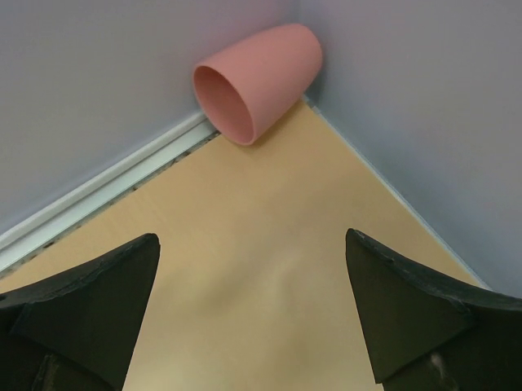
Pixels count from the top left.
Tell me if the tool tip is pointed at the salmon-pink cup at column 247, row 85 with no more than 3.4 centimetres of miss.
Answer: Yes.
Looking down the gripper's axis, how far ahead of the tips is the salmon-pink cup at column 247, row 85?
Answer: About 154 millimetres.
